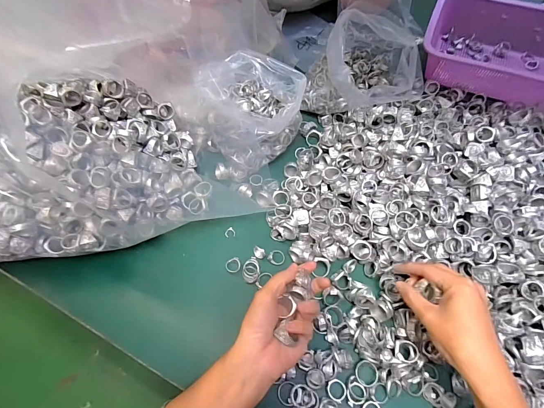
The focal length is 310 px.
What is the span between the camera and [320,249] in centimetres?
42.4

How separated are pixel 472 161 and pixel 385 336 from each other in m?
0.263

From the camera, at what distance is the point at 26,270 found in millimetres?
420

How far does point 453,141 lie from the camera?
0.467 meters

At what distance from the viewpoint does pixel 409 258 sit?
16.01 inches

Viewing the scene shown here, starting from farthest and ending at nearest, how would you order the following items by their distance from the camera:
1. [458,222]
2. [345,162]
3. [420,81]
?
[420,81] > [345,162] > [458,222]

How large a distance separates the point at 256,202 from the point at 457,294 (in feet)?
0.923

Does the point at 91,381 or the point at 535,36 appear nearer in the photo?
the point at 535,36

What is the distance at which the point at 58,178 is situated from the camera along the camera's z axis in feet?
1.267

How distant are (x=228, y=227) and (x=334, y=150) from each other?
0.210 metres

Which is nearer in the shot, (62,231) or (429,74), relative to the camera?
(62,231)

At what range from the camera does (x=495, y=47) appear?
660 millimetres

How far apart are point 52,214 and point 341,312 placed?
1.254 feet

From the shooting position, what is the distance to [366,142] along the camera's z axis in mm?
468

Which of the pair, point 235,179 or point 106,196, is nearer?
point 106,196

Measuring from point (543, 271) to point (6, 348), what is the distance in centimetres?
145.1

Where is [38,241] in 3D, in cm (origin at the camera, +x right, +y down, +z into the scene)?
(-29.1, 4.6, 37.5)

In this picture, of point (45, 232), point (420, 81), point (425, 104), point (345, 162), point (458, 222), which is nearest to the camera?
point (45, 232)

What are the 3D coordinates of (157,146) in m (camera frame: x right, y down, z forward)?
(-0.172, -0.086, 0.458)

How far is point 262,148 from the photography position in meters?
0.481

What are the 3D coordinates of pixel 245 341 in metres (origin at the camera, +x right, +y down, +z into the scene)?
(-0.026, 0.133, 0.298)

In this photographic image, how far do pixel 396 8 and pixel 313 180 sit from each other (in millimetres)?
434

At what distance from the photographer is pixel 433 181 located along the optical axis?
0.422 meters
